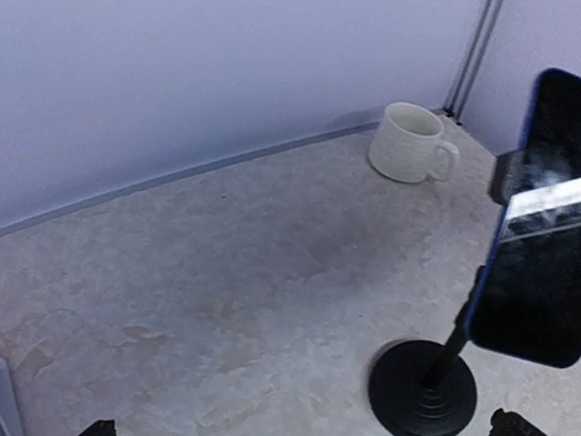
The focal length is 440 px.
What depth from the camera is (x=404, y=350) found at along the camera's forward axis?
415 millimetres

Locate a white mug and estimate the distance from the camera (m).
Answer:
[411, 143], 0.587 m

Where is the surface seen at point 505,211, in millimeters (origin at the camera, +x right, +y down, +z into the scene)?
(103, -4, 191)

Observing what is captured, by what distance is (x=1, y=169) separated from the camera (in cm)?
45.5

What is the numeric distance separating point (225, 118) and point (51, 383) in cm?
41.2

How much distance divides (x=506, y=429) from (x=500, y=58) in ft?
2.70

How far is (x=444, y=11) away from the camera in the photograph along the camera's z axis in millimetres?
670

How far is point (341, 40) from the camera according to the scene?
0.61 meters

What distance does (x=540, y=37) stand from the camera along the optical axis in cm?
64.1

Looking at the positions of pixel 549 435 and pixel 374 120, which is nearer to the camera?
pixel 549 435

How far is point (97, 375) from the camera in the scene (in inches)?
14.63

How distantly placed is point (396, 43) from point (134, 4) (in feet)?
1.41

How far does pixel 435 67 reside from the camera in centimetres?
75.9

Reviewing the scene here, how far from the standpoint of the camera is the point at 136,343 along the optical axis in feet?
1.32

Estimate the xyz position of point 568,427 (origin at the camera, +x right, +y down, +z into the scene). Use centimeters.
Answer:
(30.7, 23.1, 37.4)

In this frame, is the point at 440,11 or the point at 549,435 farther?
the point at 440,11

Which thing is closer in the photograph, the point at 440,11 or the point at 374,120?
the point at 440,11

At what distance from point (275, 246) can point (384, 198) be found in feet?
0.60
